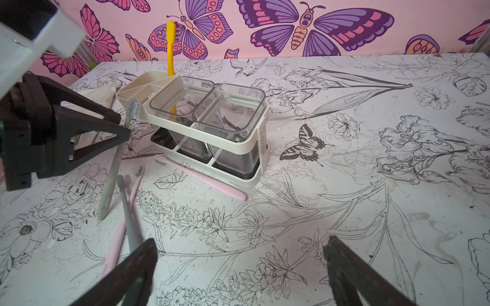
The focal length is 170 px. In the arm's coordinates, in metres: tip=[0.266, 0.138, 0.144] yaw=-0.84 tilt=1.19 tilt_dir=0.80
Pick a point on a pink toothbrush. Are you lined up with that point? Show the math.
Pink toothbrush: pixel (220, 186)
Where the gripper would land, going straight down: (261, 280)
Error right in the image ~ -0.053 m
Error up in the image ~ 0.110 m
Image right, in the arm's axes = (cos(yaw), sin(yaw)) = (cos(-0.84), sin(-0.84)) = (0.667, -0.745)
Image up, in the arm's axes = (-sin(yaw), cos(yaw)) = (0.745, 0.667)
Move = error right * image right + error up * image up = -0.053 * (0.667, -0.745) + 0.110 * (0.745, 0.667) = (0.047, 0.113) m
Goal = tip + move = (0.266, 0.138) + (0.047, 0.113) = (0.313, 0.251) m
Length of the move = sqrt(0.047**2 + 0.113**2) = 0.122 m
Lined up (within 0.02 m)? 0.122 >= 0.02, so no
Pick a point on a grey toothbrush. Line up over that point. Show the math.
Grey toothbrush: pixel (135, 106)
Where the gripper would land, going straight down: (261, 280)
Error right in the image ~ -0.153 m
Error up in the image ~ 0.175 m
Image right, in the arm's axes = (cos(yaw), sin(yaw)) = (cos(-0.84), sin(-0.84)) = (0.667, -0.745)
Image up, in the arm's axes = (-sin(yaw), cos(yaw)) = (0.745, 0.667)
Move = error right * image right + error up * image up = -0.153 * (0.667, -0.745) + 0.175 * (0.745, 0.667) = (0.028, 0.231) m
Goal = tip + move = (0.266, 0.138) + (0.028, 0.231) = (0.294, 0.369) m
Length of the move = sqrt(0.028**2 + 0.231**2) = 0.233 m
Lined up to begin with (within 0.02 m)? 0.233 >= 0.02, so no
